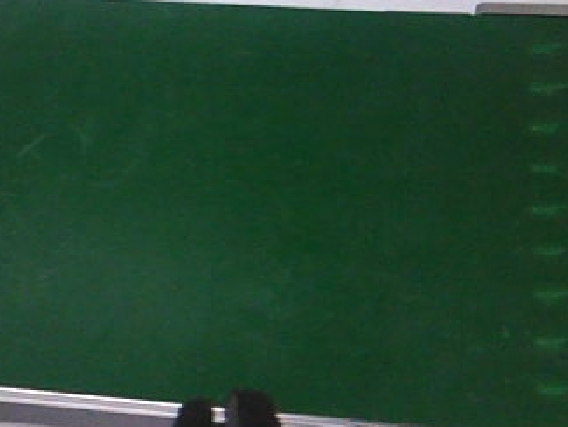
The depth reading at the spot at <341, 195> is 29.1 centimeters.
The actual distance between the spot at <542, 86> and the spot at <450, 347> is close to 9.9 centimeters.
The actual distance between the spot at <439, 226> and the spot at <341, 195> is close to 3.3 centimeters.
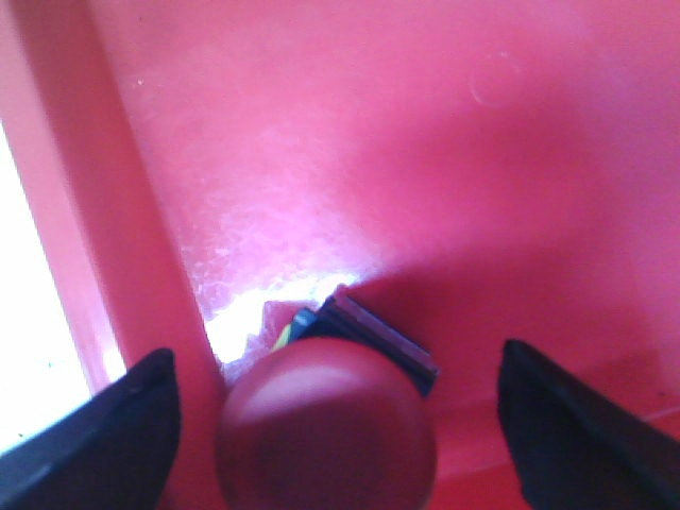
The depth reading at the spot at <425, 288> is 16.4 centimeters.
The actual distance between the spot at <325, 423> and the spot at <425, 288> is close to 8.4 centimeters.
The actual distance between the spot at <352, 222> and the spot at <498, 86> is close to 6.2 centimeters.
